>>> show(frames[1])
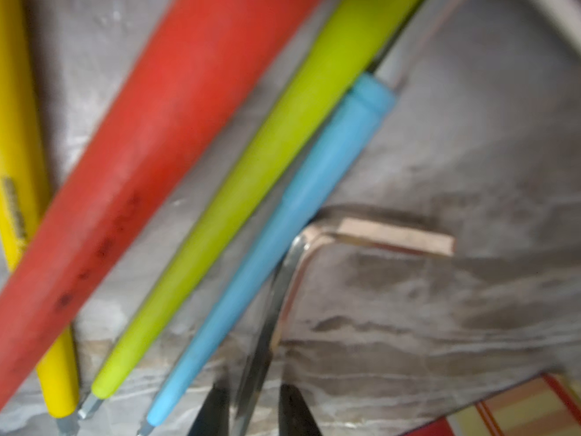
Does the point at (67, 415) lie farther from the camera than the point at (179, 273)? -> Yes.
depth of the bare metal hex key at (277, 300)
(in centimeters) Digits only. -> 7.3
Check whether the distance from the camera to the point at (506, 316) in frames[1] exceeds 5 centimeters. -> Yes.
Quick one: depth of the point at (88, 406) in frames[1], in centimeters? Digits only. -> 8.4
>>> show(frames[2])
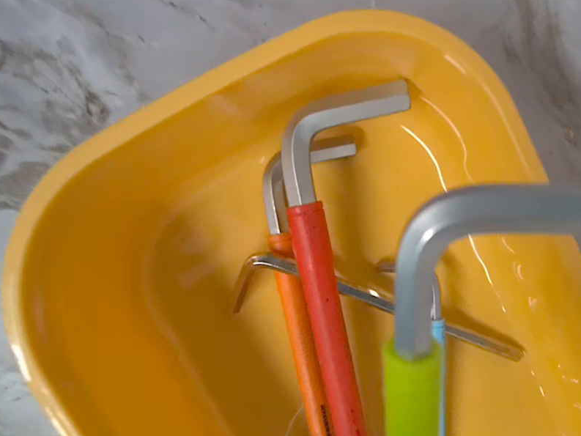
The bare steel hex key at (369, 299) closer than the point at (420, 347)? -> No.
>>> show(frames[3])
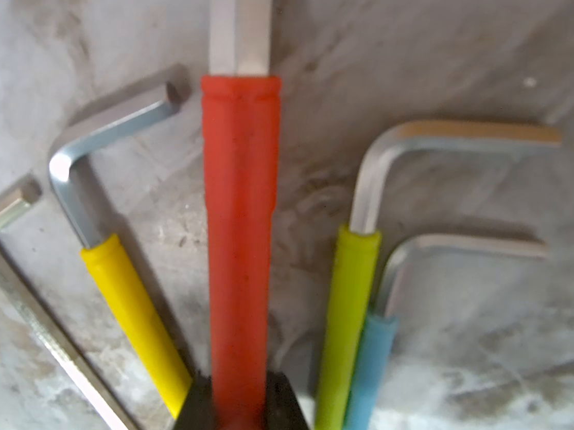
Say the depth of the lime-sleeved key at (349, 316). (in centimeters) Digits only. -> 8.1
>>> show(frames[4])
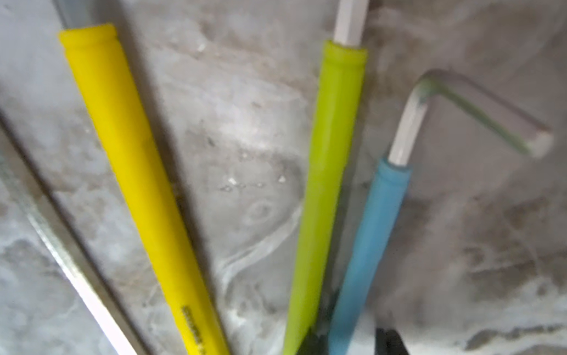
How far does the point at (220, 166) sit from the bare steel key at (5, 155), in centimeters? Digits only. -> 4.9
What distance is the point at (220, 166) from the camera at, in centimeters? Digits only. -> 8.8
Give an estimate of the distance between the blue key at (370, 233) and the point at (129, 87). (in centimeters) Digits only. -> 5.8
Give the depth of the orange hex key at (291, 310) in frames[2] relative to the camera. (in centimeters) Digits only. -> 20.7
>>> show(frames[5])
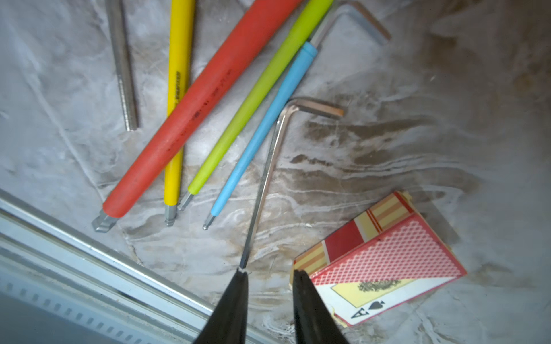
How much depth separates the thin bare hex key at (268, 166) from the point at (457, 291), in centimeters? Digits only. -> 4.4
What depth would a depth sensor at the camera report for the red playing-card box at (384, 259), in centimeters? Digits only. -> 12.0
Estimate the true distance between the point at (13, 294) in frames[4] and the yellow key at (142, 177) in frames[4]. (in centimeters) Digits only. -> 6.8
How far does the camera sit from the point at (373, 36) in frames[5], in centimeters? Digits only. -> 8.7
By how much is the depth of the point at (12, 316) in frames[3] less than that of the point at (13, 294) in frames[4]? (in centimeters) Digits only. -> 2.7
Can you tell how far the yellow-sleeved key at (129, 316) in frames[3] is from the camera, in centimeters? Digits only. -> 8.3
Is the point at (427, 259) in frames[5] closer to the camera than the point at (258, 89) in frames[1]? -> No.
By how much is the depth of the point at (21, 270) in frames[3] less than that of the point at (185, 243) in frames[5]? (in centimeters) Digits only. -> 6.1
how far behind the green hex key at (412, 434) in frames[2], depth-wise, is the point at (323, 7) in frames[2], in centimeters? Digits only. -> 14.8
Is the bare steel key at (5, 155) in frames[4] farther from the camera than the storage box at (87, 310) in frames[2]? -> No.
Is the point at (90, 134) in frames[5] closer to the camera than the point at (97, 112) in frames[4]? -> No.
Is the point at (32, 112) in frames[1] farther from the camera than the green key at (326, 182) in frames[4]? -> No.
